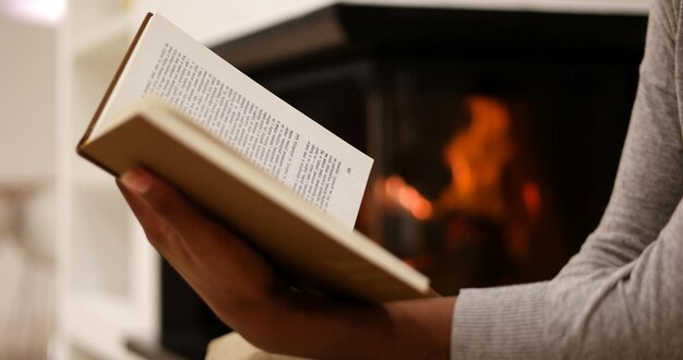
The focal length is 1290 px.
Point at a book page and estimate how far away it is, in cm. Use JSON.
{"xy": [244, 119], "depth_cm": 71.9}
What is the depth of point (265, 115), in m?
0.734
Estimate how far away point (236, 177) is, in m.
0.601
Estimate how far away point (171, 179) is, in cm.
64.0
